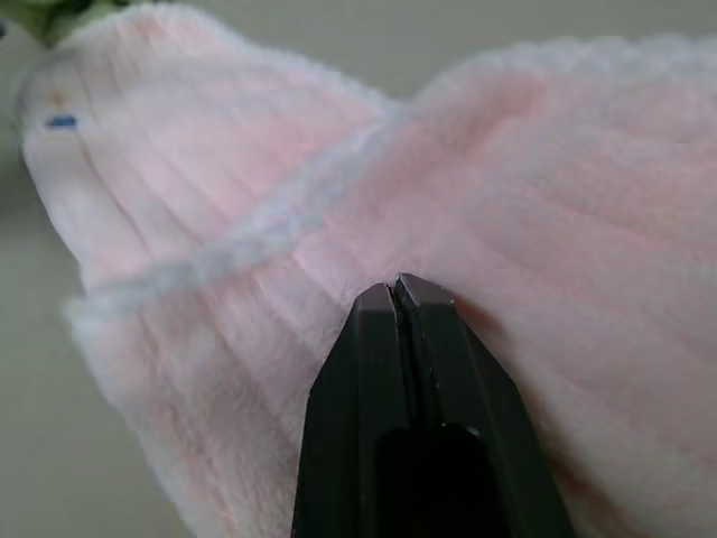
Operator: nearer the camera? the surface at x=602, y=118 or the surface at x=608, y=435
Robot: the surface at x=608, y=435
Operator: Please report the distance between the lens and the surface at x=57, y=100.
Robot: approx. 18.9 cm
Operator: How far does the camera sit from the surface at x=338, y=111?
Robot: approx. 14.4 cm
Operator: In terms of depth, which comes first from the camera: the surface at x=475, y=361 or the surface at x=63, y=202?
Robot: the surface at x=475, y=361
